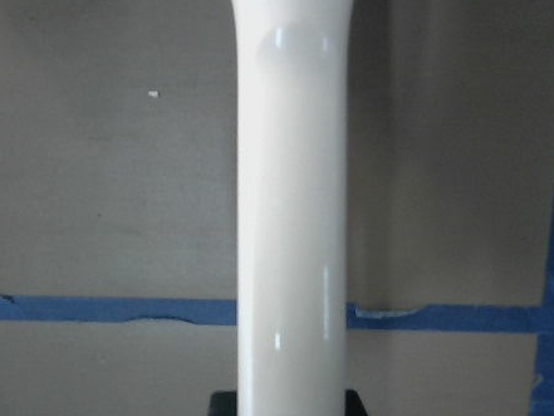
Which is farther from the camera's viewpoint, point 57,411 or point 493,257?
point 57,411

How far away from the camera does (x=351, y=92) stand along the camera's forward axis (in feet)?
0.583

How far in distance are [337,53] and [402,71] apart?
0.052 meters

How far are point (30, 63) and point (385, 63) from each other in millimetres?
109

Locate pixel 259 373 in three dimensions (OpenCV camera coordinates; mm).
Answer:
(-4, 36, 126)

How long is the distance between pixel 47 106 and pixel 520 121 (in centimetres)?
14.6

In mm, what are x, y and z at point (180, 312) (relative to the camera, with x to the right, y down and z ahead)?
(-34, 37, 202)

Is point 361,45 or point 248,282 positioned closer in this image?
point 248,282

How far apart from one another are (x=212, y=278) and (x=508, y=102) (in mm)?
107

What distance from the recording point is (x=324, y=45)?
0.125m

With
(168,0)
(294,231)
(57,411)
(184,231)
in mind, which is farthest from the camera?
(57,411)

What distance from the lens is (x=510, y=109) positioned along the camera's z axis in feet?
0.573

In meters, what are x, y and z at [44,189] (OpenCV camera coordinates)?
(-0.078, -0.006, 0.190)

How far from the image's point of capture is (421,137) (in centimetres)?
17.8

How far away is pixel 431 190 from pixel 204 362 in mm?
99

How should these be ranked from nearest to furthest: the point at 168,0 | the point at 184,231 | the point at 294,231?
1. the point at 294,231
2. the point at 168,0
3. the point at 184,231

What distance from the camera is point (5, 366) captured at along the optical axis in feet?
0.699

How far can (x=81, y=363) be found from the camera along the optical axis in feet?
0.693

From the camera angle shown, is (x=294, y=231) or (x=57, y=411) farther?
(x=57, y=411)

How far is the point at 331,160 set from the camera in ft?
0.413

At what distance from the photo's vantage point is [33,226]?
0.194 metres

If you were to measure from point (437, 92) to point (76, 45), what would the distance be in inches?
4.33

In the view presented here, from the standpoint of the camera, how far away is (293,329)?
125 mm
